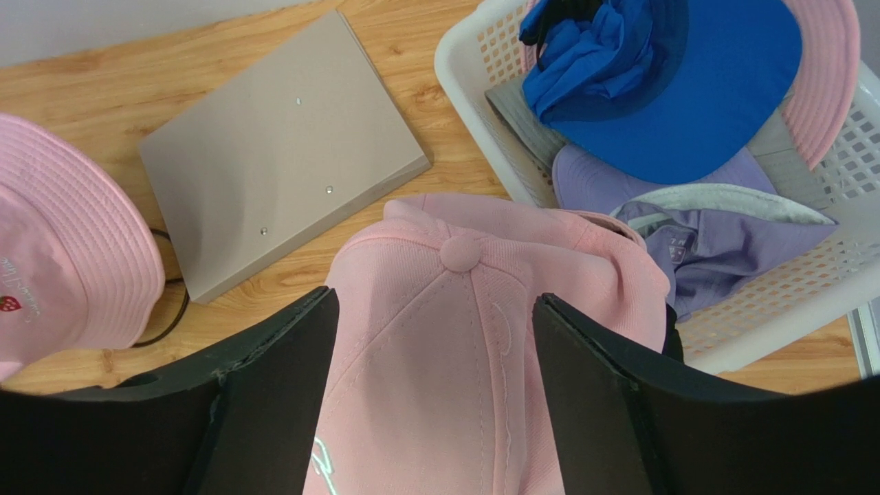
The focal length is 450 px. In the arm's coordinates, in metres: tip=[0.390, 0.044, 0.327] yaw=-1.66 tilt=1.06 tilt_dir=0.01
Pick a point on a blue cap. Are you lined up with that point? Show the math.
Blue cap: pixel (702, 83)
Going straight down, the gripper lands at: (438, 298)
Gap right in the image: about 0.188 m
Gap up in the image: about 0.188 m
Image right, in the arm's axes = (cos(yaw), sin(yaw)) = (cos(-1.66), sin(-1.66)) = (-0.089, -0.996)
Image up, in the arm's axes = (-sin(yaw), cos(yaw)) = (0.996, -0.089)
Move = gap right * image right + gap up * image up = 0.188 * (-0.089, -0.996) + 0.188 * (0.996, -0.089) = (0.171, -0.204) m
New position = tip + move = (0.390, 0.044) + (0.171, -0.204) = (0.561, -0.160) m
Distance to move = sqrt(0.171^2 + (-0.204)^2) = 0.266 m
Lined up (within 0.02 m)? 0.266 >= 0.02, so no
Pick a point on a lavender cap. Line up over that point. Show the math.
Lavender cap: pixel (702, 242)
Going straight down, the gripper lands at: (438, 298)
Gap right in the image: about 0.185 m
Gap up in the image: about 0.058 m
Image right, in the arm's axes = (cos(yaw), sin(yaw)) = (cos(-1.66), sin(-1.66)) = (-0.089, -0.996)
Image up, in the arm's axes = (-sin(yaw), cos(yaw)) = (0.996, -0.089)
Move = gap right * image right + gap up * image up = 0.185 * (-0.089, -0.996) + 0.058 * (0.996, -0.089) = (0.041, -0.189) m
New position = tip + move = (0.390, 0.044) + (0.041, -0.189) = (0.431, -0.145) m
Distance to move = sqrt(0.041^2 + (-0.189)^2) = 0.193 m
Lined up before moving (within 0.02 m)? 0.193 >= 0.02, so no
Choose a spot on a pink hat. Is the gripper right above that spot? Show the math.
Pink hat: pixel (837, 83)
Going straight down, the gripper lands at: (438, 298)
Gap right in the image: about 0.266 m
Gap up in the image: about 0.163 m
Image right, in the arm's axes = (cos(yaw), sin(yaw)) = (cos(-1.66), sin(-1.66)) = (-0.089, -0.996)
Image up, in the arm's axes = (-sin(yaw), cos(yaw)) = (0.996, -0.089)
Move = gap right * image right + gap up * image up = 0.266 * (-0.089, -0.996) + 0.163 * (0.996, -0.089) = (0.139, -0.279) m
New position = tip + move = (0.390, 0.044) + (0.139, -0.279) = (0.529, -0.235) m
Distance to move = sqrt(0.139^2 + (-0.279)^2) = 0.312 m
Lined up (within 0.02 m)? 0.312 >= 0.02, so no
